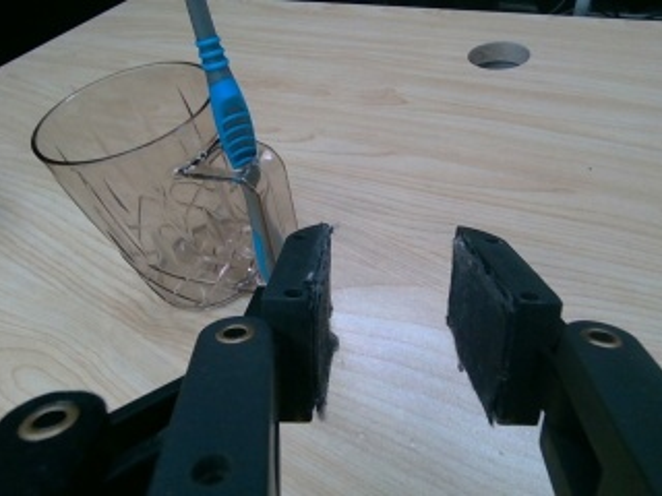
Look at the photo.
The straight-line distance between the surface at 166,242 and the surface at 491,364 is 6 in.
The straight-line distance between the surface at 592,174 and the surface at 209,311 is 9 in.
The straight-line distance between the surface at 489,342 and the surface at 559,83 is 12 in.
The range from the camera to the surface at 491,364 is 3 in.
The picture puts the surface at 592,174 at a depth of 10 in.
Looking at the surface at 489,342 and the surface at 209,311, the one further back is the surface at 209,311.
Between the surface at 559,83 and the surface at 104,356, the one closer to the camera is the surface at 104,356.
